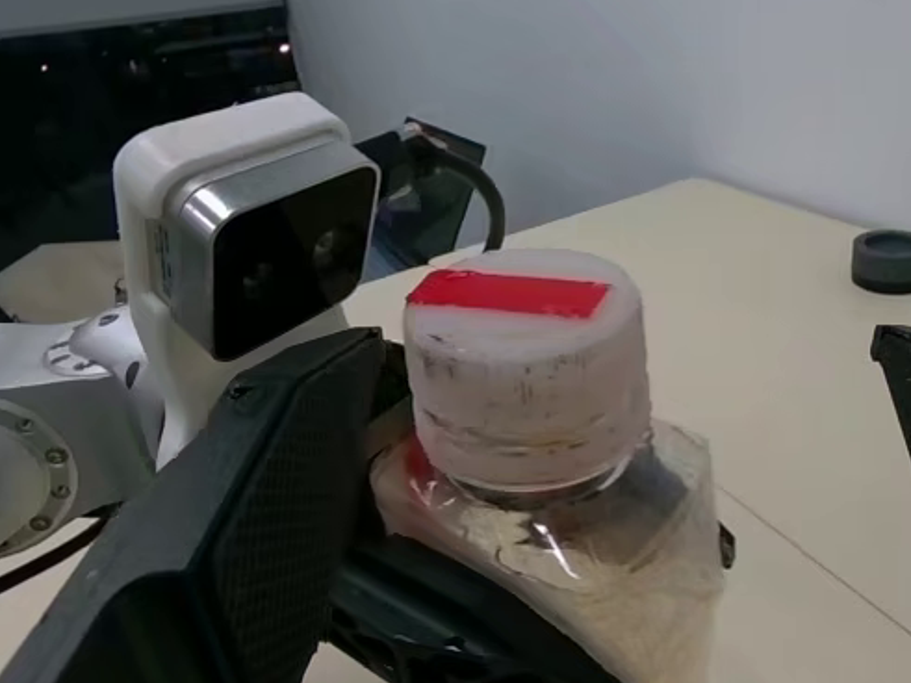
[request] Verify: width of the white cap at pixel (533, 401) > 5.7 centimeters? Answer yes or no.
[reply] no
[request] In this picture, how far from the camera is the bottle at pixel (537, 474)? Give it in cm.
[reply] roughly 10.5 centimeters
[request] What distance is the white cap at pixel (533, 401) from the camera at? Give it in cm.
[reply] roughly 9.8 centimeters
